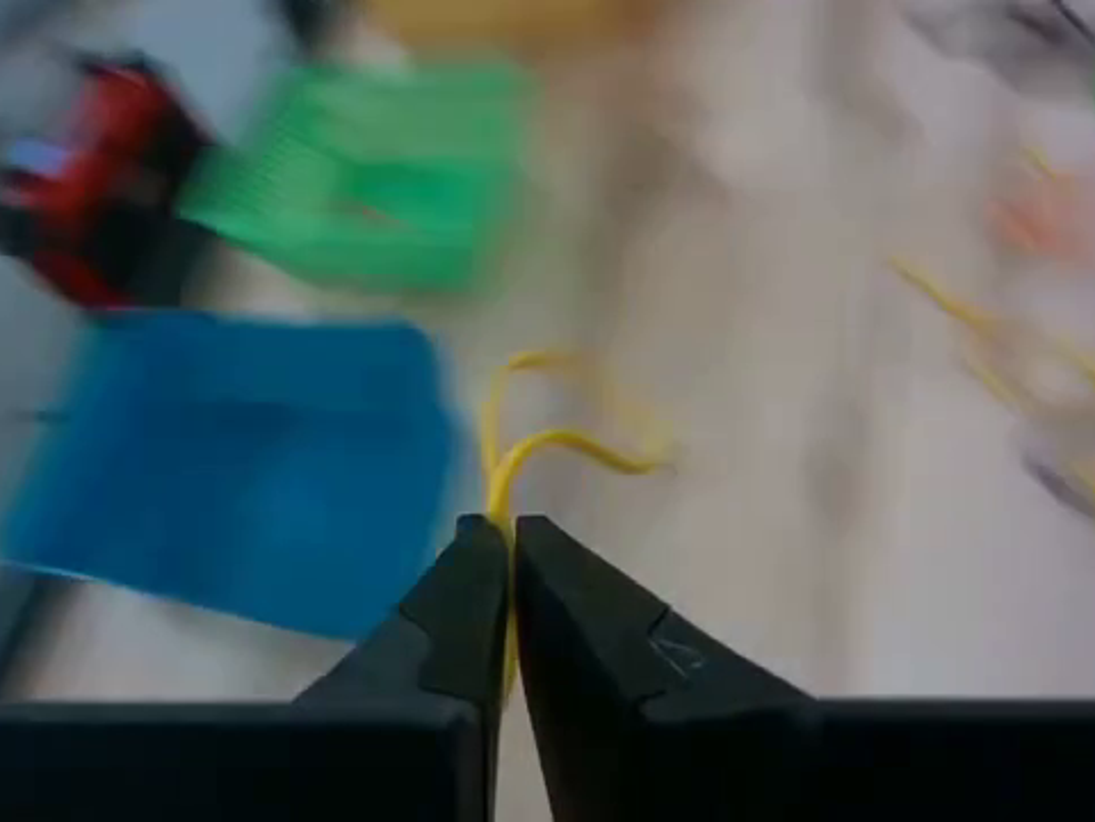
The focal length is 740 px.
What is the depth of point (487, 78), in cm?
37.2
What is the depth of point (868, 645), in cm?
24.9
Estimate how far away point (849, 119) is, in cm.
34.9
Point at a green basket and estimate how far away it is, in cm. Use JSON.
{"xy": [361, 186], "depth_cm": 43.8}
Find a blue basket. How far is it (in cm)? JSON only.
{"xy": [236, 482], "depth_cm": 37.0}
